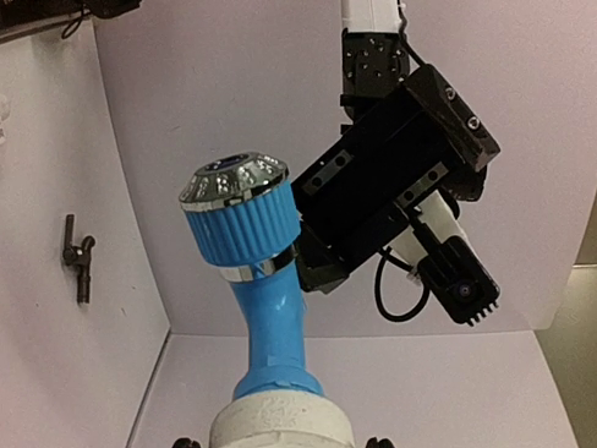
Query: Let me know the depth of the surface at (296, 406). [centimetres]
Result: The surface at (296, 406) is at a depth of 8.9cm.
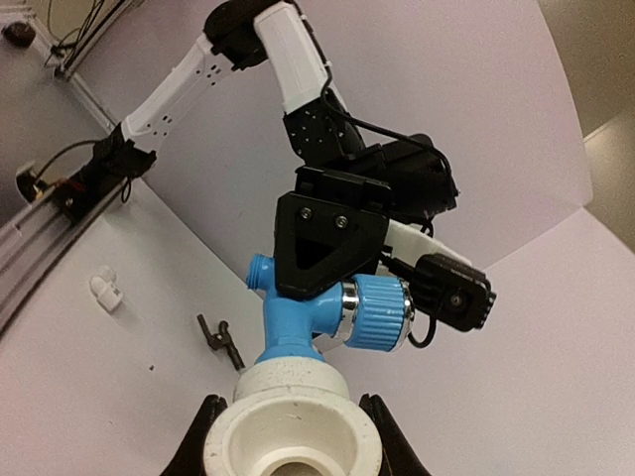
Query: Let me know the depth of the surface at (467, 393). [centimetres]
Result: The surface at (467, 393) is at a depth of 68.2cm.
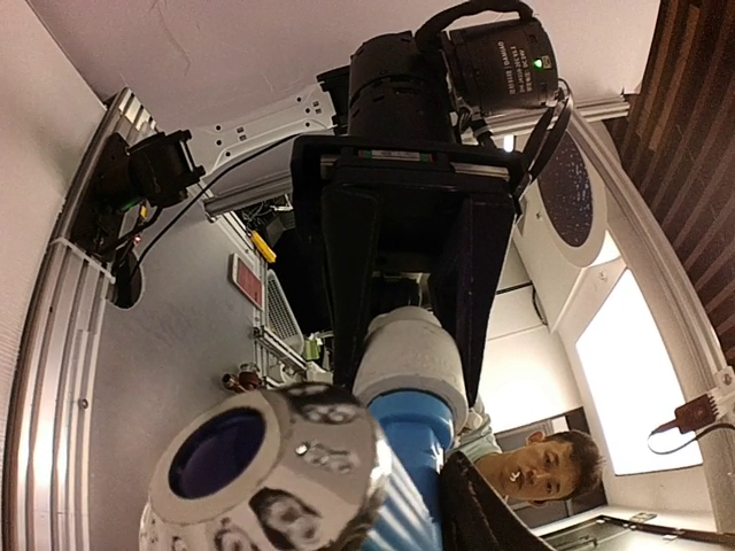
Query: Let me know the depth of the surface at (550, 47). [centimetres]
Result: The surface at (550, 47) is at a depth of 16.8cm.
